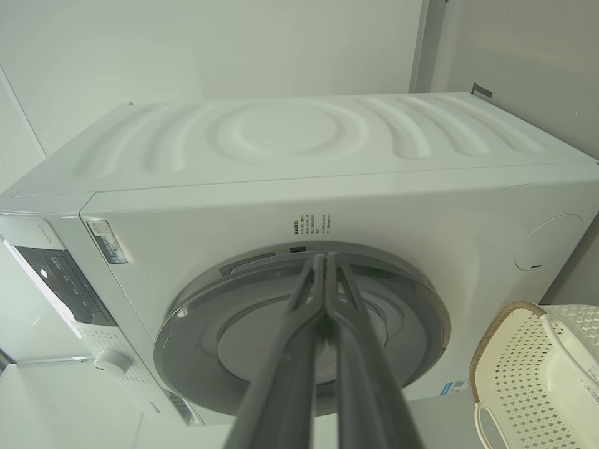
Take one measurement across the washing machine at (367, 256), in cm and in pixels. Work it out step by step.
Physical span ~ 76.2 cm
Edge pixels: (26, 270), (572, 249)
Span in pixels = sqrt((572 - 26)**2 + (270 - 249)**2) = 546 px
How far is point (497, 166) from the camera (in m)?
0.43
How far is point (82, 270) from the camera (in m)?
0.37
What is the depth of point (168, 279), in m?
0.40
